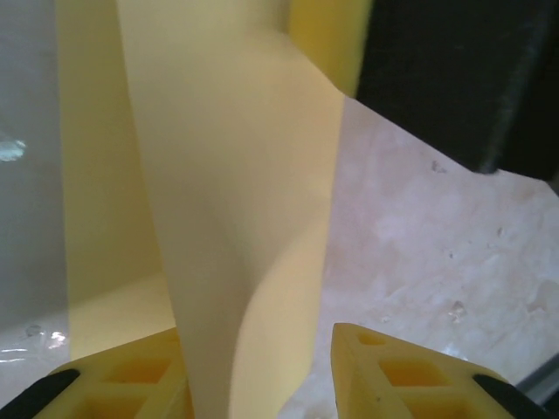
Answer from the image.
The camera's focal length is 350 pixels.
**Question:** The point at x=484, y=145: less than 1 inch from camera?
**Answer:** no

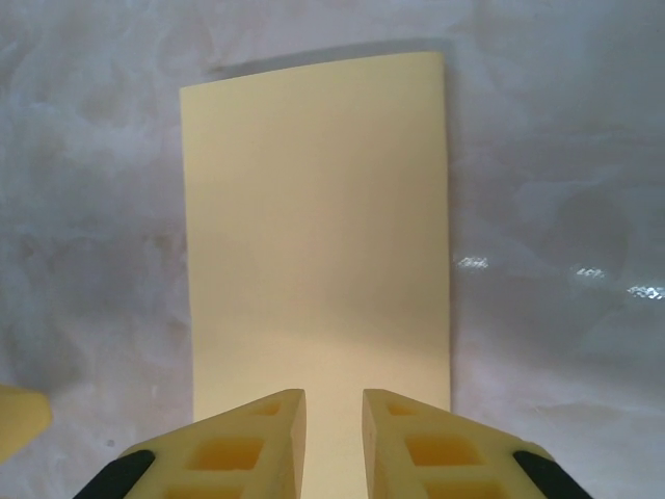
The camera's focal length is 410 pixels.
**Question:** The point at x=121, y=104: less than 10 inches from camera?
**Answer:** yes

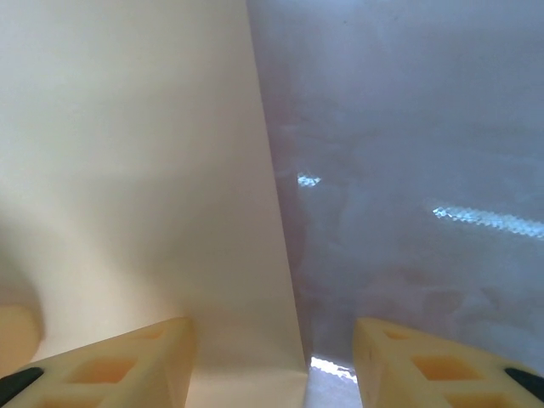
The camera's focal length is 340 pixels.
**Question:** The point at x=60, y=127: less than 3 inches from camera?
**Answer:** no

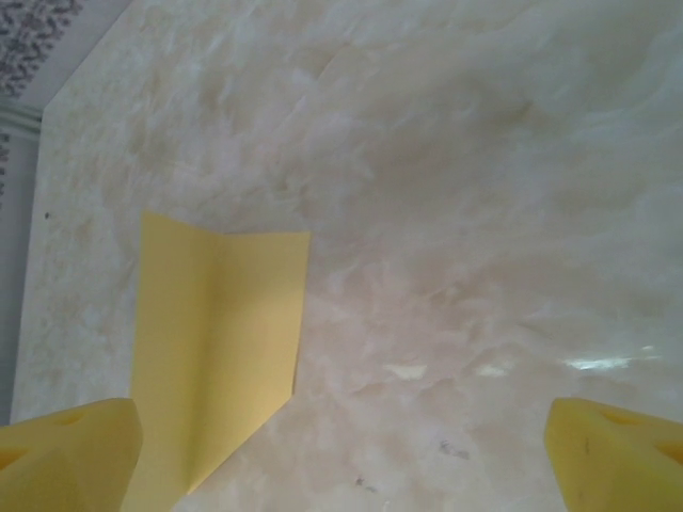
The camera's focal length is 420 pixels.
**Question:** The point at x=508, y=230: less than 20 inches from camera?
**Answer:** yes

